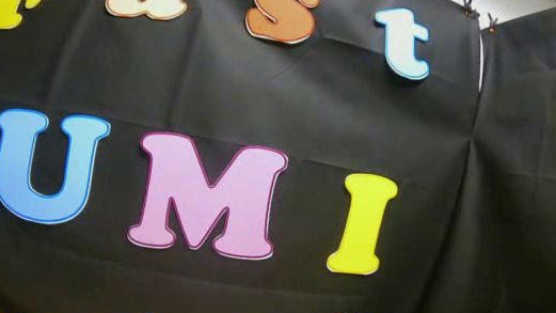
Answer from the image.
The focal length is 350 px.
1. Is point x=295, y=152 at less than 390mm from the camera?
No
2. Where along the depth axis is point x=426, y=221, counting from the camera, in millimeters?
It's roughly 952mm from the lens.
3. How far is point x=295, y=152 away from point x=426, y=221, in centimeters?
Around 46.0cm.
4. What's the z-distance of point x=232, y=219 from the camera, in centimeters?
83.8cm from the camera.
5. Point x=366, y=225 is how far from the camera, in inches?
Around 36.0in.
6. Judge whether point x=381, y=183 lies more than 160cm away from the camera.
No
